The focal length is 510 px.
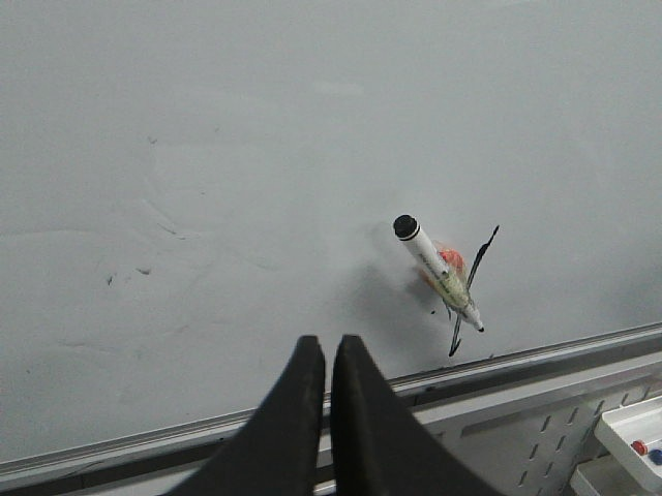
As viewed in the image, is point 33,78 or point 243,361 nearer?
point 33,78

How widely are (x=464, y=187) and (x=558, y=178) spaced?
0.267ft

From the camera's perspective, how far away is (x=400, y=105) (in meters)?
0.295

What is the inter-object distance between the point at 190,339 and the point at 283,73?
0.539 feet

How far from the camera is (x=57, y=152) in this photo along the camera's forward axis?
23.5cm

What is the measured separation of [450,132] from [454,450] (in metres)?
0.314

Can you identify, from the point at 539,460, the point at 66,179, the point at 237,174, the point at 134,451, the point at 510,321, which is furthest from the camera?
the point at 539,460

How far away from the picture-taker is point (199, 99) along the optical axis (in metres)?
0.249

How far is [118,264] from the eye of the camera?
26.9 centimetres

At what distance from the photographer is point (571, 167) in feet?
1.222

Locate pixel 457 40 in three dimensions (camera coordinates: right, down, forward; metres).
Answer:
(0.071, -0.106, 0.291)

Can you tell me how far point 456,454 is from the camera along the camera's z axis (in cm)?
48.7

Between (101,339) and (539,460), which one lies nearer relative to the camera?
(101,339)

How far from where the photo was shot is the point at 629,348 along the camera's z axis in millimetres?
526

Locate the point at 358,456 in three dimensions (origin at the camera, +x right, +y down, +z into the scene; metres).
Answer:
(0.004, 0.032, 0.071)

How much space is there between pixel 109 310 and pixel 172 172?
0.085 meters

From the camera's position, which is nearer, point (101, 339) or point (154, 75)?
point (154, 75)

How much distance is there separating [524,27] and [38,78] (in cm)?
26.0

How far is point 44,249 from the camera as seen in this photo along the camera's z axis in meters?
0.251

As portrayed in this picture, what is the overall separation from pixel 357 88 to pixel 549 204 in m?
0.189

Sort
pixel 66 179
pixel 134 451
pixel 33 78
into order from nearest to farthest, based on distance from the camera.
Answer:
pixel 33 78, pixel 66 179, pixel 134 451

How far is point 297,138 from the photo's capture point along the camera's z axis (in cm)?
27.8

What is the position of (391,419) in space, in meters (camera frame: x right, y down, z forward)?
(0.009, 0.030, 0.079)
